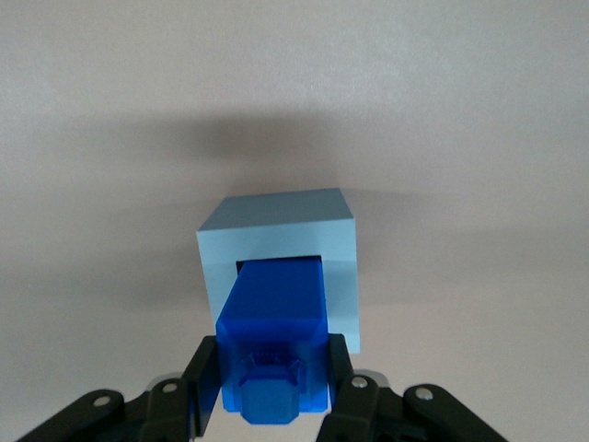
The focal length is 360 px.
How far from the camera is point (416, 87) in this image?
0.811 ft

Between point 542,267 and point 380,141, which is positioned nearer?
point 380,141

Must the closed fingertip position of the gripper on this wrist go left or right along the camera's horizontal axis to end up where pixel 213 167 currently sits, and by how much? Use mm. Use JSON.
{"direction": "left", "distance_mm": 54}

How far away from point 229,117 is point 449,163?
0.165 m

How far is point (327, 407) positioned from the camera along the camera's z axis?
14.7cm

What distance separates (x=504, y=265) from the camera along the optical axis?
28.7 centimetres

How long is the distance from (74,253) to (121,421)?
0.231 m

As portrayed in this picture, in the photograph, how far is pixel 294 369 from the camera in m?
0.137

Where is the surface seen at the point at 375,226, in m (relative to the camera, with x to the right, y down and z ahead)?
(0.061, 0.004, 0.278)

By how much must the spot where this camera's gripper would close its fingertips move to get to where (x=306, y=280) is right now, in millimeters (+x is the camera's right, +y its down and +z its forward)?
(14, -23, 27)

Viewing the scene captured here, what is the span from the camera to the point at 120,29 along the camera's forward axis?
23.7cm

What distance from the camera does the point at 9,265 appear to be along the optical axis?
0.291m

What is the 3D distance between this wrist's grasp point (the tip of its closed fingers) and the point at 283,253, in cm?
6.0

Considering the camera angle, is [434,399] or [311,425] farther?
[311,425]

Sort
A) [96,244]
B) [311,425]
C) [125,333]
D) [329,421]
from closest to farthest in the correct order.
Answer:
[329,421], [96,244], [125,333], [311,425]

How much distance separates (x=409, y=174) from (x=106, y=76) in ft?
0.753

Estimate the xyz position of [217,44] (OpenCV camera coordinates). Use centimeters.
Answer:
(-5.5, -12.1, 24.0)

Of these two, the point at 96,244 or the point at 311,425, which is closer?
the point at 96,244

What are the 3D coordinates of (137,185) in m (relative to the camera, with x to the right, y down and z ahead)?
(-0.123, -0.028, 0.270)

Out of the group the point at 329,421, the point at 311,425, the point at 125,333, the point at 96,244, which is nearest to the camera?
the point at 329,421

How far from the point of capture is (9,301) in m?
0.301

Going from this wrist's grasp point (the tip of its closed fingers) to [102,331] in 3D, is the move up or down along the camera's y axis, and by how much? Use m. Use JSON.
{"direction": "down", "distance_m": 0.043}

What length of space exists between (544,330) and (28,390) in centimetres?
47.1

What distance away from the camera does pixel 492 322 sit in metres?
0.303

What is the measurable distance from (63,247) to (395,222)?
0.267 meters

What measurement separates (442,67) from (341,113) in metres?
0.075

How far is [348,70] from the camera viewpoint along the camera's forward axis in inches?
9.62
